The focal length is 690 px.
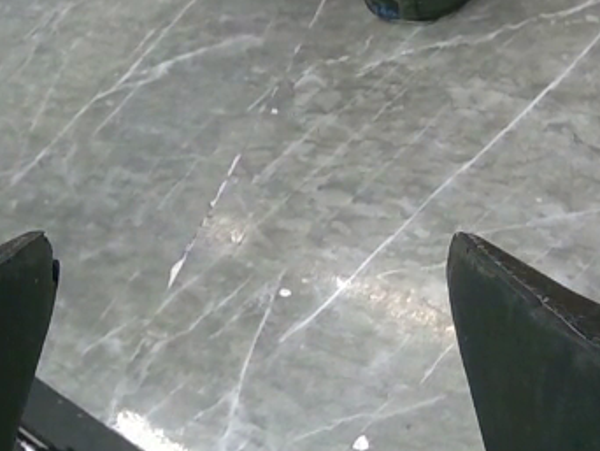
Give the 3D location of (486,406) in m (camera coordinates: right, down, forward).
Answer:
(0.033, 0.032, 0.128)

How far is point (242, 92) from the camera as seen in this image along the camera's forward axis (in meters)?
0.538

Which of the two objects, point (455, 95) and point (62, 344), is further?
point (62, 344)

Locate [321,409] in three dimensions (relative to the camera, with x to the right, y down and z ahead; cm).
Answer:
(1.3, 11.2, 43.2)

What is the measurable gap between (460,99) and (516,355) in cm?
38.5

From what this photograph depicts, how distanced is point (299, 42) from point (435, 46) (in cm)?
10.9

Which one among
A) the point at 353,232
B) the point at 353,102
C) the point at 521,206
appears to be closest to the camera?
the point at 521,206

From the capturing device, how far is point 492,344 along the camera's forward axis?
0.123m

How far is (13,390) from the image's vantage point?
0.417 ft

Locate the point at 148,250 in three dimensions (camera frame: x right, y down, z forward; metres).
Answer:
(-0.114, 0.018, 0.517)

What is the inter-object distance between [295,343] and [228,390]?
0.176ft

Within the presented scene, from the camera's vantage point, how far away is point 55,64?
62.5 centimetres

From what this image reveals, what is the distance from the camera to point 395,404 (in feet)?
1.376

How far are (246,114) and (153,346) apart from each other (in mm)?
186

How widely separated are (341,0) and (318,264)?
0.712 feet

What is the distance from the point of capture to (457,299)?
146 mm

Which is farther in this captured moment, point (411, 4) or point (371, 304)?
point (411, 4)

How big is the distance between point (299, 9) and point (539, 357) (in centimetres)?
48.8

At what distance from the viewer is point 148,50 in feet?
1.936

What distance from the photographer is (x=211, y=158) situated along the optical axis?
1.726ft

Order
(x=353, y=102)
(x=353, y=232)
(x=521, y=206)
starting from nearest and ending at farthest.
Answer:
1. (x=521, y=206)
2. (x=353, y=232)
3. (x=353, y=102)

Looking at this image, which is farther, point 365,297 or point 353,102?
point 353,102

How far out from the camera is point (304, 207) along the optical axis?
1.589 feet
